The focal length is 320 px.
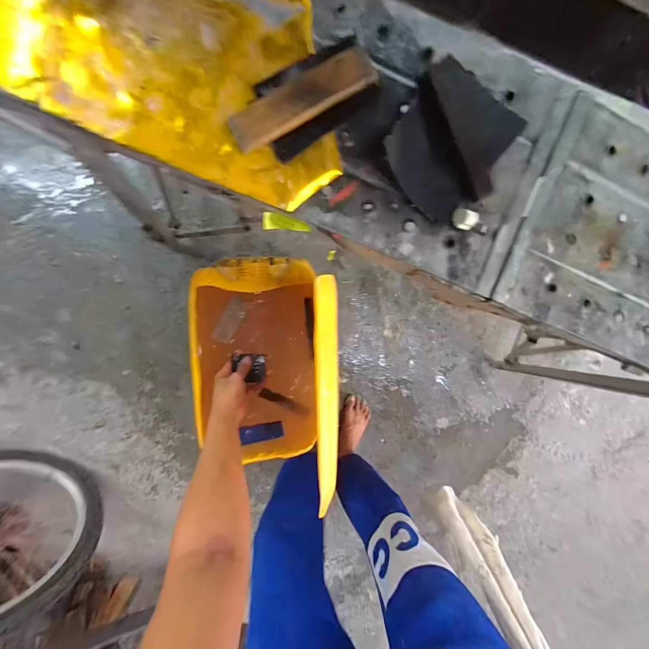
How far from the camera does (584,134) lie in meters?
0.361

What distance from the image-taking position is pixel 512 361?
1.089 metres

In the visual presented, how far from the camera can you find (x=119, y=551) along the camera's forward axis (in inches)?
42.90

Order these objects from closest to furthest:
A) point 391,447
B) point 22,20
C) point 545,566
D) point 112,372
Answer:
point 22,20 → point 112,372 → point 391,447 → point 545,566

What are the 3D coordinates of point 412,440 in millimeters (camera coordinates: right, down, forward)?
(320, 421, 1167)

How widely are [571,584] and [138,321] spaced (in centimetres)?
194.5

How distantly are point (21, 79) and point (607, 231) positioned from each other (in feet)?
2.091

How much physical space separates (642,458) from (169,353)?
1.795 m

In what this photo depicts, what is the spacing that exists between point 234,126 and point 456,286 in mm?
292

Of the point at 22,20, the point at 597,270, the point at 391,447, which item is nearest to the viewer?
the point at 22,20

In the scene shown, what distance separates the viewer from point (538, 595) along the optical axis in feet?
4.175

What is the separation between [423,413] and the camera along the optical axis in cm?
116.4

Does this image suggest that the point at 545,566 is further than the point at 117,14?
Yes

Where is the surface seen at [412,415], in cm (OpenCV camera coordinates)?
(31.9, 32.7, 115.8)

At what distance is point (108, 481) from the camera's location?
41.36 inches

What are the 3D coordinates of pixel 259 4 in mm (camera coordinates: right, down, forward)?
(-64, -313, 314)

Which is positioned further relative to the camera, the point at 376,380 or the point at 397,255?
the point at 376,380

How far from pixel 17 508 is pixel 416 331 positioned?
1320 mm

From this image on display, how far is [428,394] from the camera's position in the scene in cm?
115.4

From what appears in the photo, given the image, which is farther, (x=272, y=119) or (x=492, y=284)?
(x=492, y=284)

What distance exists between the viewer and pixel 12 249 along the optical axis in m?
0.959

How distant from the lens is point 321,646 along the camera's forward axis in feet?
1.593

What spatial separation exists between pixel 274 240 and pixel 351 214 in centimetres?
70.7
